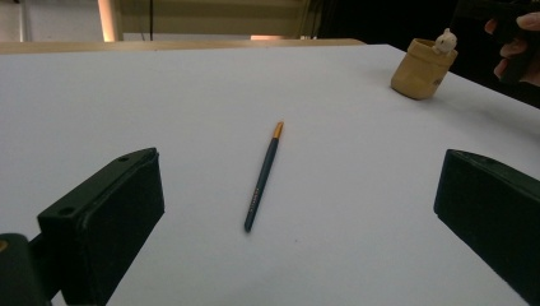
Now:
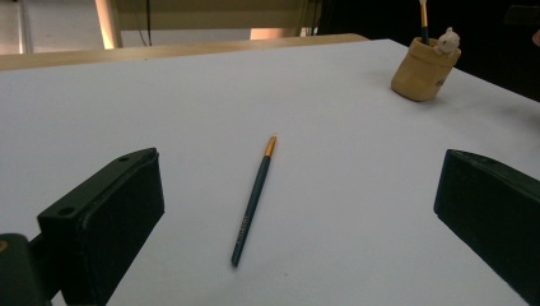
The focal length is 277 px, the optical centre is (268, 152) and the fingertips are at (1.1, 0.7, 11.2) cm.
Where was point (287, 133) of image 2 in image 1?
[292, 121]
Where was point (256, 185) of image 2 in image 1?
[265, 165]
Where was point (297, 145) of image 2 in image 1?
[302, 132]
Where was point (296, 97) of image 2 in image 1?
[300, 90]
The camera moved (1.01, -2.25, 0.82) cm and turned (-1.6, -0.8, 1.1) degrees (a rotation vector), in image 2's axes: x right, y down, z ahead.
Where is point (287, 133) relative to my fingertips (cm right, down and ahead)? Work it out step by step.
Match in image 1: (292, 121)
Lens distortion: small
Corrected for the turn = (292, 121) rotated by (1.6, 0.8, -1.1) degrees = (295, 113)
Shift in y = 113 - 133 = -20 px
Pixels from centre = 113 - 152 = -39 px
Depth = (focal length * move down - pixels from centre * move ahead) / shift = (277 * (-2.25) - (-39) * 0.82) / (-20) = (-623.25 - (-31.98)) / (-20) = -591.27 / (-20) = 29.6 cm
Right of the camera = (x - centre x) * depth / focal length = (287 - 268) * 29.6 / 277 = 2.0 cm
Down from the camera = (y - centre y) * depth / focal length = (133 - 152) * 29.6 / 277 = -2.0 cm
Offset = (right, down, depth) - fingertips = (2.0, -2.0, 29.6) - (1.1, 0.7, 11.2) = (0.9, -2.7, 18.4) cm
Would the fingertips close on that exact spot? no
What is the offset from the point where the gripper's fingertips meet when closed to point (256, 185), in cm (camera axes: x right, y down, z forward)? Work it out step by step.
Match in image 1: (265, 165)
Lens distortion: small
Corrected for the turn = (265, 165) rotated by (1.6, 0.8, -1.1) degrees = (269, 157)
Shift in y = 157 - 185 = -28 px
Pixels from centre = 157 - 152 = 5 px
Depth = (focal length * move down - pixels from centre * move ahead) / shift = (277 * (-2.25) - 5 * 0.82) / (-28) = (-623.25 - 4.1) / (-28) = -627.35 / (-28) = 22.4 cm
Right of the camera = (x - centre x) * depth / focal length = (256 - 268) * 22.4 / 277 = -1.0 cm
Down from the camera = (y - centre y) * depth / focal length = (185 - 152) * 22.4 / 277 = 2.7 cm
Offset = (right, down, depth) - fingertips = (-1.0, 2.7, 22.4) - (1.1, 0.7, 11.2) = (-2.1, 2.0, 11.2) cm
Would the fingertips close on that exact spot? no
